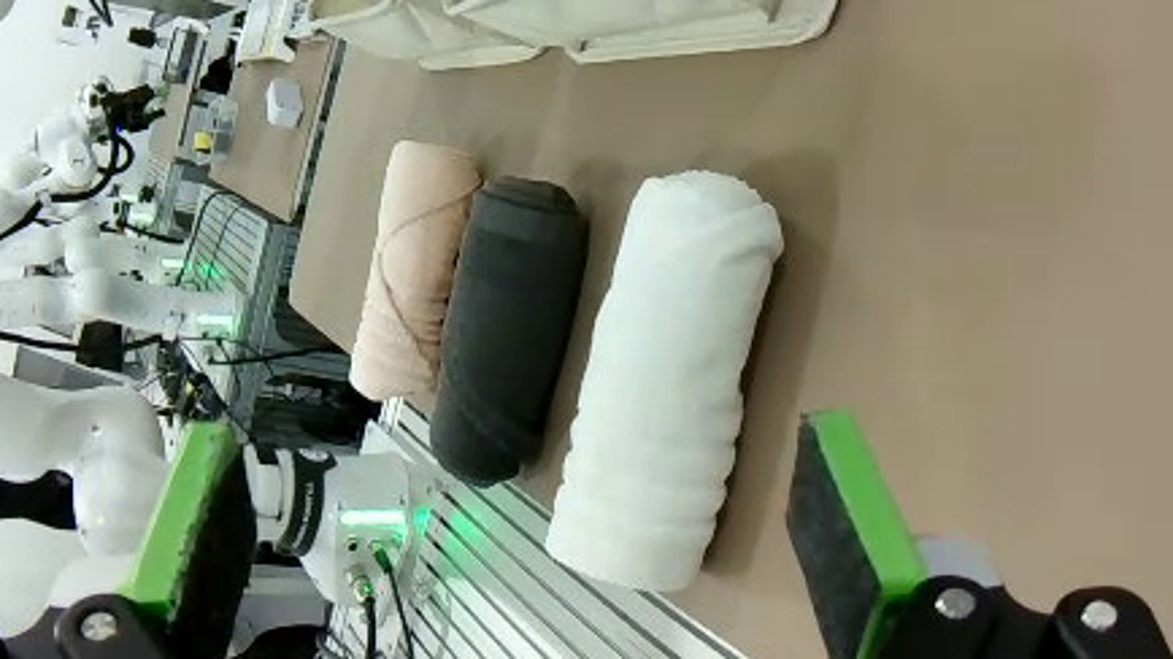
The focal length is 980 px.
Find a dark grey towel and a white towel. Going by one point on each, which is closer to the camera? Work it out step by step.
Dark grey towel: pixel (522, 249), depth: about 63.1 cm
White towel: pixel (704, 241), depth: about 47.1 cm
Comparison: 47.1 < 63.1
Closer: white towel
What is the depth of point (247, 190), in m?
2.361
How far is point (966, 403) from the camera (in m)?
0.388
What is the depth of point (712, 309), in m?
0.470
